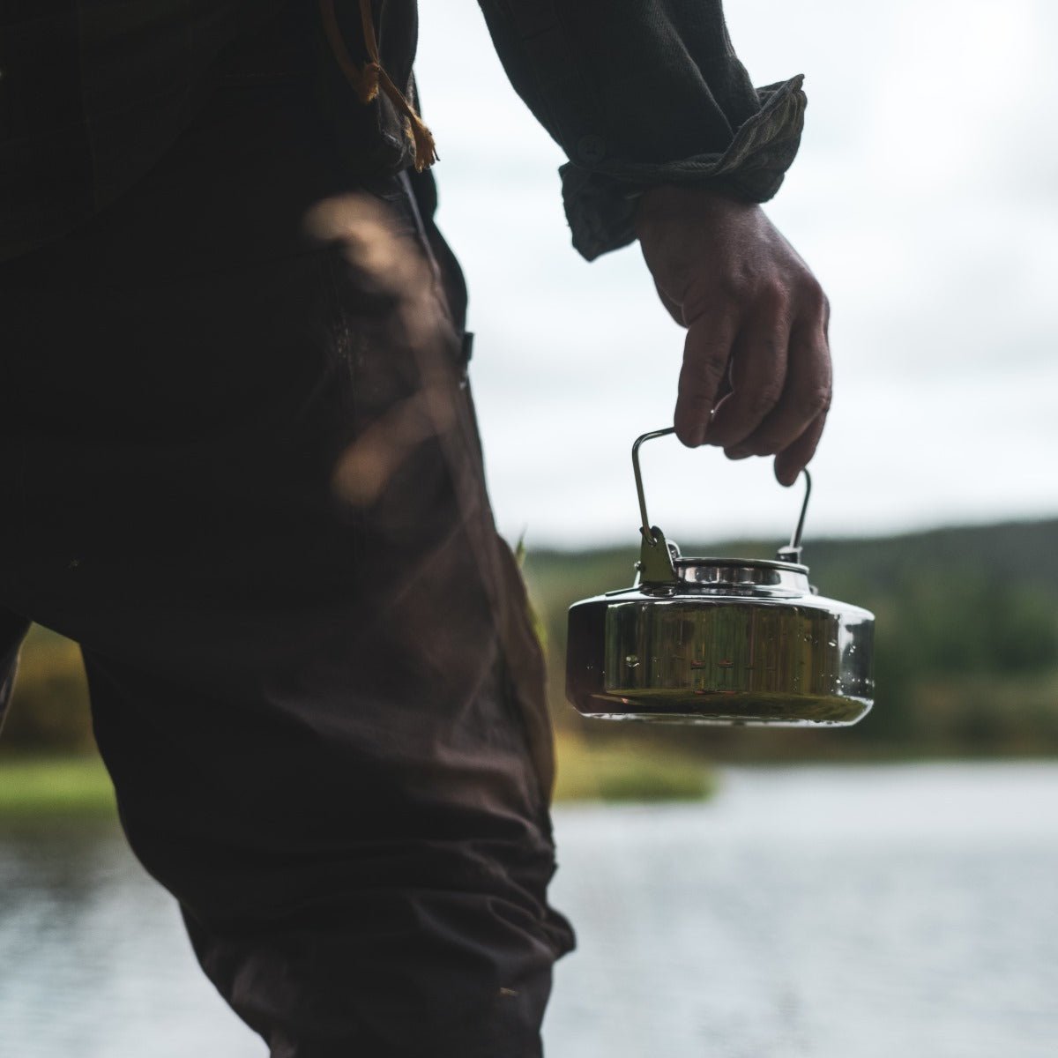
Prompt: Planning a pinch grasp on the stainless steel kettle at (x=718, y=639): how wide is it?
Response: 148 mm

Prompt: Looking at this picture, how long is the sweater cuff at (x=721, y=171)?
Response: 131 mm

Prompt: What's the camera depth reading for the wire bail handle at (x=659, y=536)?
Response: 1061 mm

